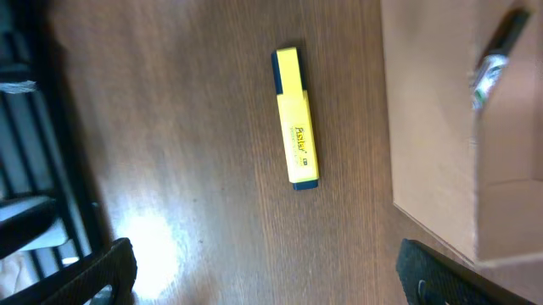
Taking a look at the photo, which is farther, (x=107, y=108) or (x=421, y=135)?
(x=107, y=108)

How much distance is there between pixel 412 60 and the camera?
187 mm

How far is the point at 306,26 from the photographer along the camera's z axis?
0.224 metres

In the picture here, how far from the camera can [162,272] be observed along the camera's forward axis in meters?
0.263

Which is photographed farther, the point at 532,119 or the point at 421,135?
the point at 532,119

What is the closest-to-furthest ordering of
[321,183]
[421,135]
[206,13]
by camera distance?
1. [421,135]
2. [206,13]
3. [321,183]

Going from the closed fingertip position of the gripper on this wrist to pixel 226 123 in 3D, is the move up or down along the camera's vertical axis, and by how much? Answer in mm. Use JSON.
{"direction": "up", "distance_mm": 59}

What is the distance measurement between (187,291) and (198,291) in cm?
1.2

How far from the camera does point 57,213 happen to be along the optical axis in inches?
8.88

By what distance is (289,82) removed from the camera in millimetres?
217

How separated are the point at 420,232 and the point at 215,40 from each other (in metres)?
0.254

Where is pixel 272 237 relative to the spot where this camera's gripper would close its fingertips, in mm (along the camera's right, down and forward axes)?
(4, 46, 164)

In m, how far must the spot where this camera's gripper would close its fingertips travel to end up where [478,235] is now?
0.132

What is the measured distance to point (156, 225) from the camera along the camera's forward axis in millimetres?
254

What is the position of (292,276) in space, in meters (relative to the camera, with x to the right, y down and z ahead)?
(0.023, 0.122, 0.266)

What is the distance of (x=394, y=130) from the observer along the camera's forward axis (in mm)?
230

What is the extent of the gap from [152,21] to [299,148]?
0.158 meters

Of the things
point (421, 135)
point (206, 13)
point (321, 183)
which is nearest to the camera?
point (421, 135)

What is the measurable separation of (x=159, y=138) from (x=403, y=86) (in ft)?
0.662

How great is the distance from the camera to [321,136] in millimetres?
241

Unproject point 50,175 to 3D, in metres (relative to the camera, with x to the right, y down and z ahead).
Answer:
(-0.180, 0.020, 0.224)

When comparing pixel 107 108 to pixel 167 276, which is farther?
pixel 167 276

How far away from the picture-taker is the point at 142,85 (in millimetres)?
231

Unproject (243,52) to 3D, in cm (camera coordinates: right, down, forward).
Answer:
(-2.1, -8.2, 22.7)

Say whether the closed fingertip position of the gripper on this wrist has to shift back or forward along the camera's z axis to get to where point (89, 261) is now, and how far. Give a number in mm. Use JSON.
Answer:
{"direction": "back", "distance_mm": 22}

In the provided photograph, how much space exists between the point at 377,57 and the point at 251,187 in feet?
0.512

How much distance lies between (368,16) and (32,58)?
0.266 m
